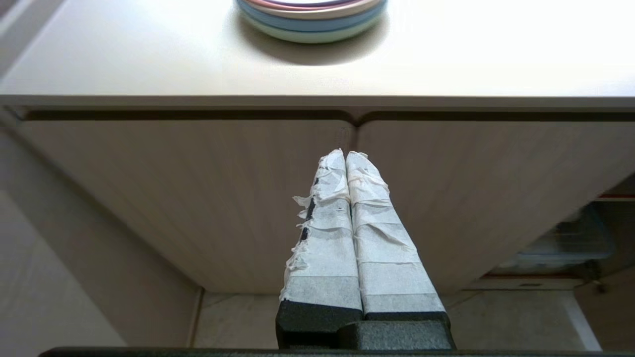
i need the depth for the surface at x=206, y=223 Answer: around 62.5 centimeters
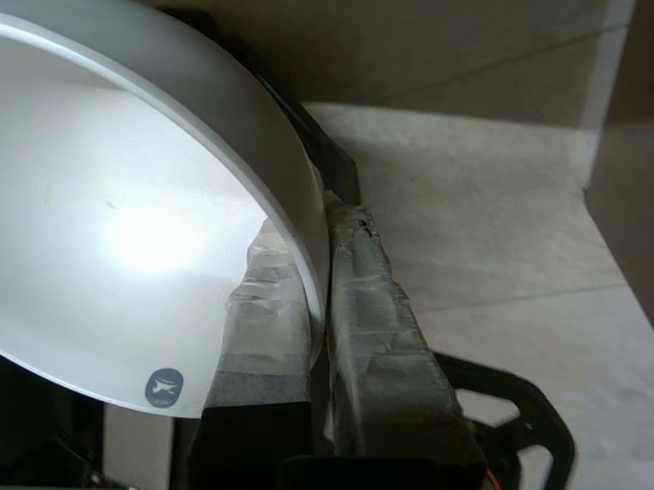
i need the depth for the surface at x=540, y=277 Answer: around 70.9 centimeters
